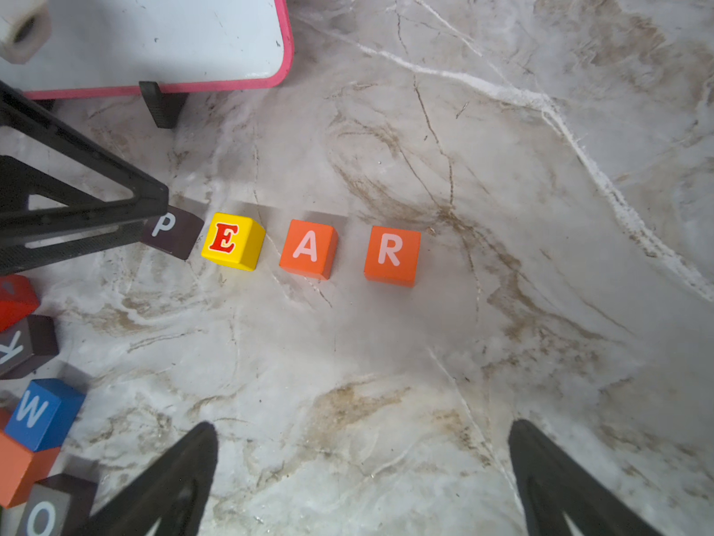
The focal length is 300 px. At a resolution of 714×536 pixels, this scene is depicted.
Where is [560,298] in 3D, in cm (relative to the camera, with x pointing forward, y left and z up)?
(16.8, -11.5, -1.6)

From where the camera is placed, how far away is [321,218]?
0.206 metres

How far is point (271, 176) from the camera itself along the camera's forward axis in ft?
0.727

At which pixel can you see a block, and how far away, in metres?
[309, 248], 0.186 metres

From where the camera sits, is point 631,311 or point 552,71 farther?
point 552,71

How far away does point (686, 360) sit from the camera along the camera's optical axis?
15.0cm

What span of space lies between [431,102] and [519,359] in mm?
170

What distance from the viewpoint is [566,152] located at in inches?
7.40

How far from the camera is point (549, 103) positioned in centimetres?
19.8

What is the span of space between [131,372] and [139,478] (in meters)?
0.162

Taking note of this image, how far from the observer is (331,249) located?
7.42 inches

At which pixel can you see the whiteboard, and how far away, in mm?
(150, 42), 212 mm

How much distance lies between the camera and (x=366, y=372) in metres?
0.176

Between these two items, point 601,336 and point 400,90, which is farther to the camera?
point 400,90

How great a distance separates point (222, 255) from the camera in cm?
19.0

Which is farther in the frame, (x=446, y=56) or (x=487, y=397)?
(x=446, y=56)

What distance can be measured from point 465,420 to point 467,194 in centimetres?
12.5

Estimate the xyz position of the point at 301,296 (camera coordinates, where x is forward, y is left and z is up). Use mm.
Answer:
(195, 35, -17)

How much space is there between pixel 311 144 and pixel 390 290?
0.118 m
